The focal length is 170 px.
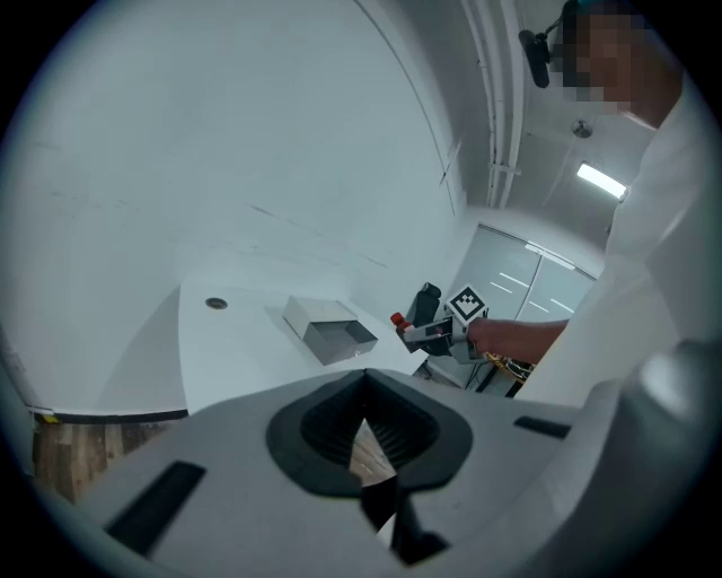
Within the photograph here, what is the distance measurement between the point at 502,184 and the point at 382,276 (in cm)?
210.8

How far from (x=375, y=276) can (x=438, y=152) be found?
109.5 cm

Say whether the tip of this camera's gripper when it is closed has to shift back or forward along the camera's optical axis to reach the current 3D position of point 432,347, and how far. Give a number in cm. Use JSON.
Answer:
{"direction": "forward", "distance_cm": 25.5}

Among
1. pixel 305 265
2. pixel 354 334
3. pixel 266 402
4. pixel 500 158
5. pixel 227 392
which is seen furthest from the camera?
pixel 500 158

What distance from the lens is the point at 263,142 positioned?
14.69 inches

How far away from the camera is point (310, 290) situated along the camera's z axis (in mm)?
816

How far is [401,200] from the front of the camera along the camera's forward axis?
39.65 inches

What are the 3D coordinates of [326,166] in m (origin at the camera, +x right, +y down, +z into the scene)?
(-0.139, -0.470, 0.567)

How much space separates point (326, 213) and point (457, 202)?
191.3 cm

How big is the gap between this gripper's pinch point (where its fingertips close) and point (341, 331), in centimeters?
53.8

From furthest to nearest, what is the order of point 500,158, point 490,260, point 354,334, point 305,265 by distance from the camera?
1. point 490,260
2. point 500,158
3. point 305,265
4. point 354,334

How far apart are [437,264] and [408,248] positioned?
42.16 inches

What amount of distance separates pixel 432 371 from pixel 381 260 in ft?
6.536

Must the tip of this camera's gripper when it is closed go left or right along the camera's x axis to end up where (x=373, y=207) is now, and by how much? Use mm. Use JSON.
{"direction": "right", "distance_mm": 53}

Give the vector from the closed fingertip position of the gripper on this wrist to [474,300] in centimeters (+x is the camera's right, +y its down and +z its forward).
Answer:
(21.0, -2.9, 18.8)

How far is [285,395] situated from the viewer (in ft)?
0.233

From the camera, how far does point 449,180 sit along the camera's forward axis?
139.1cm

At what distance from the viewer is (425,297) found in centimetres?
219.3

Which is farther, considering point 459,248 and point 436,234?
point 459,248

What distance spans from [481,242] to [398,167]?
1.983m

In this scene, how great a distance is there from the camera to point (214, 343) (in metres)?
0.291

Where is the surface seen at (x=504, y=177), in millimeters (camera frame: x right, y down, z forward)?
(1763, -1374, 1521)

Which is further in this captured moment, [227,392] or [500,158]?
[500,158]

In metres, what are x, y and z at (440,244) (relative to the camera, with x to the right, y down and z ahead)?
(0.972, -0.550, 1.987)

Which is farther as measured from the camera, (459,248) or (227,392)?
(459,248)

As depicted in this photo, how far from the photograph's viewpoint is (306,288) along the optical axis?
788 mm

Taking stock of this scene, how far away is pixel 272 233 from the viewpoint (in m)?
0.549
